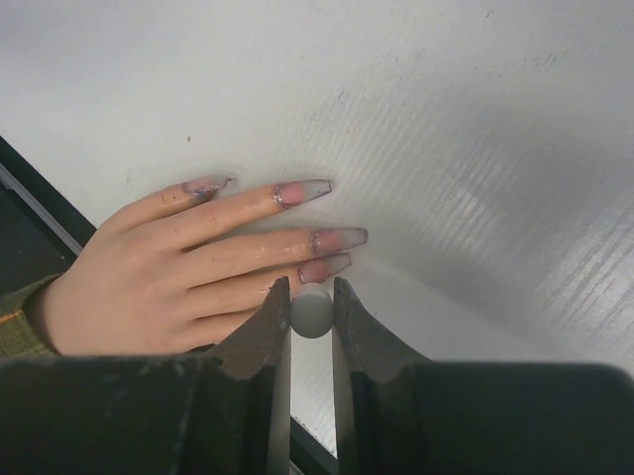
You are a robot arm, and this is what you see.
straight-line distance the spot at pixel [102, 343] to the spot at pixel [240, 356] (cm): 16.6
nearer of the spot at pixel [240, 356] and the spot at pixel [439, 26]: spot at pixel [240, 356]
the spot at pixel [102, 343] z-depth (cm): 20.6
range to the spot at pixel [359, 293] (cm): 17.1
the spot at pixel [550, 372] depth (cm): 3.4
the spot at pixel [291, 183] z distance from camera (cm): 17.0
